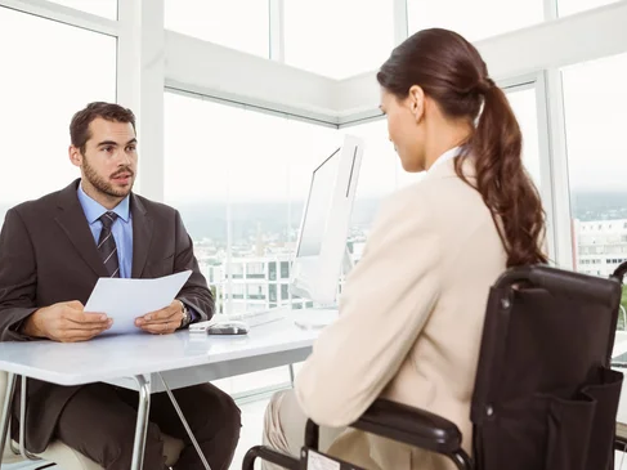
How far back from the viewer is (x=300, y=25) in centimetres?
450

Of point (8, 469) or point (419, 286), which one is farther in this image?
point (8, 469)

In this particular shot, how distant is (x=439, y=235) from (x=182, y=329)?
1.11 metres

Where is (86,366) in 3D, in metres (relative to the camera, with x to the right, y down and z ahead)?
(-0.43, 0.25, 1.11)

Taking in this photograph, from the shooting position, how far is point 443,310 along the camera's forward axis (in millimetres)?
827

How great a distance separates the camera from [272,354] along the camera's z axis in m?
1.44

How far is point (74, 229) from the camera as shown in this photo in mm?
1708

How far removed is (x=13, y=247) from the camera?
65.4 inches

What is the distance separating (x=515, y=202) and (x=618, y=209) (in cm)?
279

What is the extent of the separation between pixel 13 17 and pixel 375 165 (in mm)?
2657

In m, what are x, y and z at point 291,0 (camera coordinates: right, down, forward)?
(-0.17, -1.81, 4.47)

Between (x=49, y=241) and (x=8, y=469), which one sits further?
(x=8, y=469)

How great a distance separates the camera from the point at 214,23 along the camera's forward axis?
3896 mm

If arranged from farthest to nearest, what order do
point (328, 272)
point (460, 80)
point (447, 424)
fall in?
point (328, 272) > point (460, 80) > point (447, 424)

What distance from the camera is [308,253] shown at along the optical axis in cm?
176

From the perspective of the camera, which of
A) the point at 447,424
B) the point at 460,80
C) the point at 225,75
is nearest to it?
the point at 447,424

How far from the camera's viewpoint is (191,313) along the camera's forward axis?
5.75 ft

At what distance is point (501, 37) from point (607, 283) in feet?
10.7

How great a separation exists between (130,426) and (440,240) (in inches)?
38.0

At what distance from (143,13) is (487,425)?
309 cm

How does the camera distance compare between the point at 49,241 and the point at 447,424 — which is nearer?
the point at 447,424

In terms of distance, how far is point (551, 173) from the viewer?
3.33 meters

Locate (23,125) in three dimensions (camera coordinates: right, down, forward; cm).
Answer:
(-135, -51, 276)
